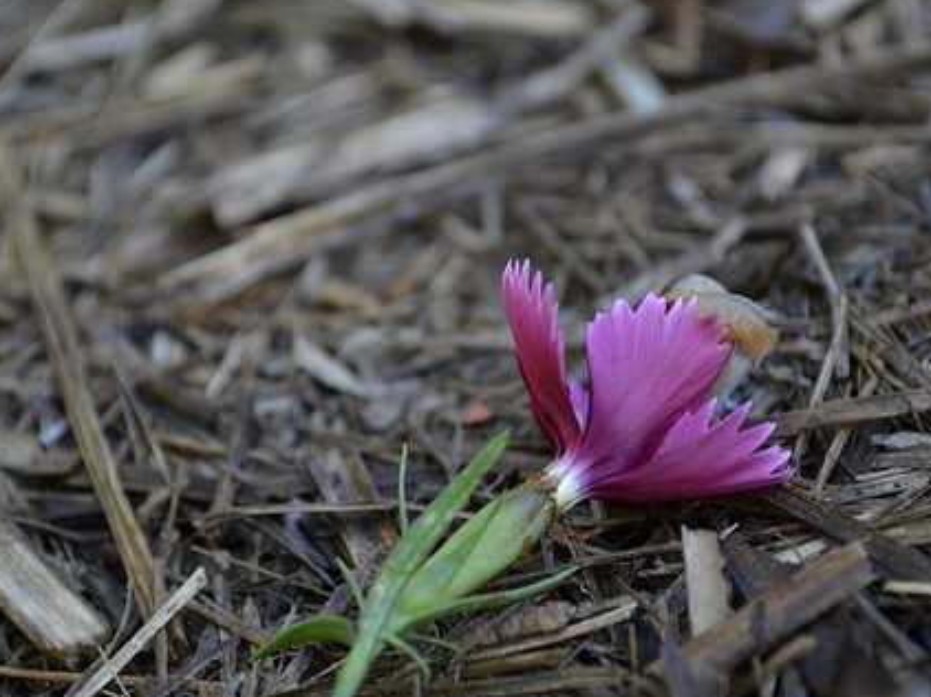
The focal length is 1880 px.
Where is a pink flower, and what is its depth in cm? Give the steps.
Position in the image: (636, 402)
Edge pixels: (501, 296), (764, 486)
Apparent size = √((764 − 501)² + (486 − 296)²) = 324 px
Actual size ≈ 2.9 cm
Depth = focal length × actual size / apparent size = 1880 × 2.9 / 324 = 16.8 cm
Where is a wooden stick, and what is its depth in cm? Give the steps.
Position in the image: (84, 404)
Edge pixels: (18, 210), (151, 612)
Apparent size = √((151 − 18)² + (612 − 210)²) = 423 px
Actual size ≈ 4.6 cm
Depth = focal length × actual size / apparent size = 1880 × 4.6 / 423 = 20.4 cm
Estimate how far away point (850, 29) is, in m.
0.255
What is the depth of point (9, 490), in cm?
19.6
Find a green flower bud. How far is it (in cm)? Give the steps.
Position in the image: (475, 554)
Edge pixels: (391, 625), (550, 492)
Apparent size = √((550 − 391)² + (625 − 492)²) = 207 px
Actual size ≈ 1.8 cm
Depth = focal length × actual size / apparent size = 1880 × 1.8 / 207 = 16.3 cm
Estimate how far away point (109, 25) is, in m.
0.275
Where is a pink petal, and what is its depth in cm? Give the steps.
Position in the image: (702, 462)
Edge pixels: (590, 488), (786, 451)
Apparent size = √((786 − 590)² + (488 − 451)²) = 199 px
Actual size ≈ 1.8 cm
Depth = focal length × actual size / apparent size = 1880 × 1.8 / 199 = 17.0 cm
